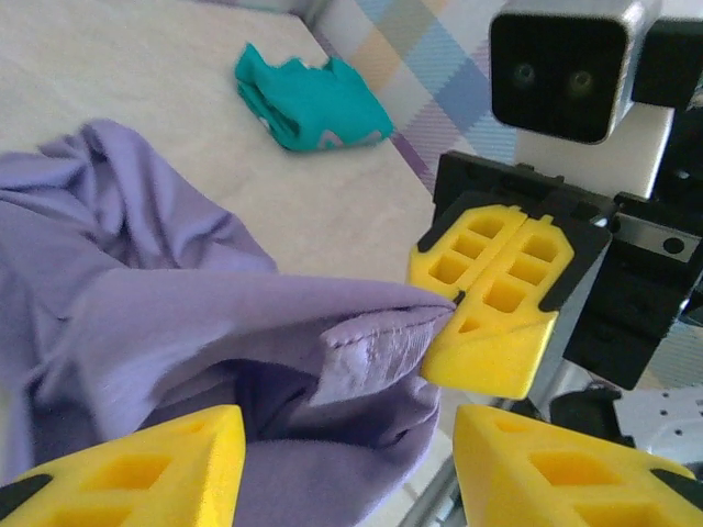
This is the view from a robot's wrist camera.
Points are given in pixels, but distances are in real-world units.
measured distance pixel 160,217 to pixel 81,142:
0.093 meters
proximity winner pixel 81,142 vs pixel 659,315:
pixel 659,315
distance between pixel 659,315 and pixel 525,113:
0.087 meters
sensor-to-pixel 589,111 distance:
0.137 meters
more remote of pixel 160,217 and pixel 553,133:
pixel 160,217
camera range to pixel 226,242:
0.418 meters
